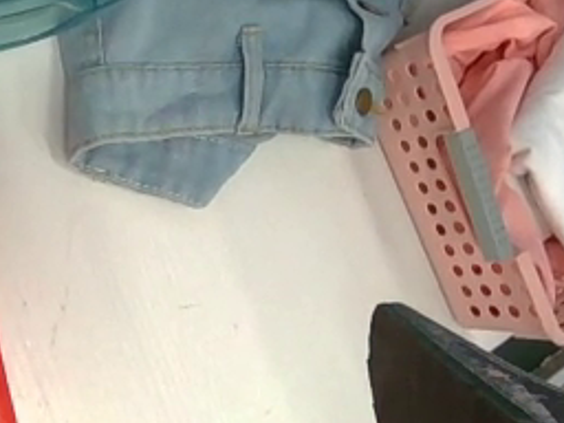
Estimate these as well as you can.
- Could you figure out which of the point at <540, 406> and the point at <186, 274> is farther away? Use a full sentence.
- Given the point at <540, 406> and the point at <186, 274>, the farther one from the lens is the point at <186, 274>.
- Please give distance of the point at <82, 419> from the point at <186, 274>. Report lengths in cm. Use a full sentence.
- The straight-line distance between the point at <82, 419> and the point at <186, 274> is 9.9 centimeters.
- The point at <538, 155> and the point at <126, 3>: which one is nearer to the camera? Use a full sentence.
- Out of the point at <538, 155> and the point at <126, 3>, closest to the camera is the point at <126, 3>.
- Let me know whether the point at <435, 351> is farther from the camera than 5 centimeters. True or false?
- true
- Check whether the distance from the camera to the point at <82, 419> exceeds 57 centimeters. True or false?
- false
